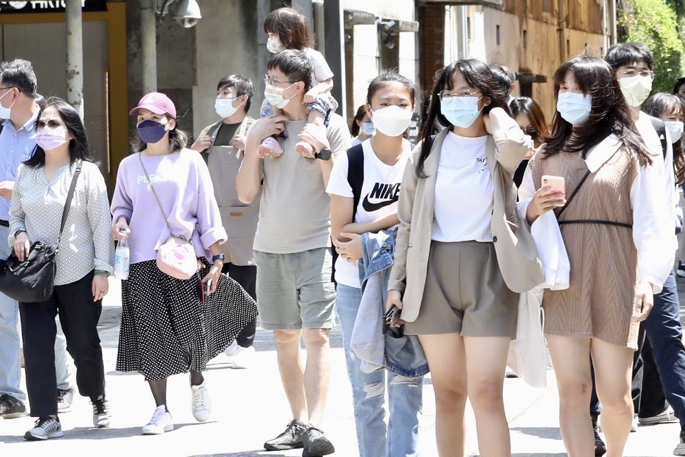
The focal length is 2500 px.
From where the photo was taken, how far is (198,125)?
3278 centimetres

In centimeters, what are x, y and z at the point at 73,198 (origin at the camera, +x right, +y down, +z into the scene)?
(-148, -16, 1373)

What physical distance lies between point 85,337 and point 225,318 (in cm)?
86

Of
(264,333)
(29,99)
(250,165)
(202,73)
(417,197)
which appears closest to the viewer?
(417,197)

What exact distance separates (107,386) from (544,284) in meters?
7.14

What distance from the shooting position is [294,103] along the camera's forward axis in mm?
12219

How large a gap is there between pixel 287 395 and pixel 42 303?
1.85 metres

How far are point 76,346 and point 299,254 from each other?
208 cm

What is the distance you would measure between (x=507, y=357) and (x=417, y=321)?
0.51 m

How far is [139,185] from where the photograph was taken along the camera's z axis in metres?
13.6

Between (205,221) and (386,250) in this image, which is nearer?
(386,250)

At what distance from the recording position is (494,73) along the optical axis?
10.4 meters

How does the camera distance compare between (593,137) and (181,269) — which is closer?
(593,137)

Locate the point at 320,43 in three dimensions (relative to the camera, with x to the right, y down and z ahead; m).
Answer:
(-0.29, -2.51, 34.00)

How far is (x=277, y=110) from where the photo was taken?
12336mm

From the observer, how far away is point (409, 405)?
34.4 feet

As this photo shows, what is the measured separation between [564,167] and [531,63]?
57.4 metres

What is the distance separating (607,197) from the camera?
32.9 ft

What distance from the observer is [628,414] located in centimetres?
1016

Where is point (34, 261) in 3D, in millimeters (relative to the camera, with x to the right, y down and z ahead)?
(-1656, 175, 13430)

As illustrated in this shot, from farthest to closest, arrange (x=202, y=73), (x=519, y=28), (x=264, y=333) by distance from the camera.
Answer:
(x=519, y=28) → (x=202, y=73) → (x=264, y=333)

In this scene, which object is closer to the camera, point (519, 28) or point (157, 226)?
point (157, 226)

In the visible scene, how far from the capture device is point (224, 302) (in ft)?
46.7
